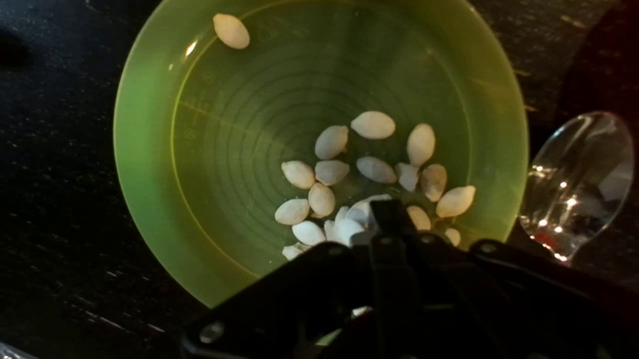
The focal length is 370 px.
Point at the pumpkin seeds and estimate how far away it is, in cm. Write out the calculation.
Position in the image: (376, 170)
Endpoints: (357, 160), (396, 179)
Size in pixels = √((396 - 357)² + (179 - 160)²) = 43 px
Physical size ≈ 2.1 cm
Distance = focal length · physical size / size in pixels = 370 · 2.1 / 43 = 18.1 cm
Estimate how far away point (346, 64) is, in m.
0.166
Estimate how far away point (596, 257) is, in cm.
17.7
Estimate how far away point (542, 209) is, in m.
0.161
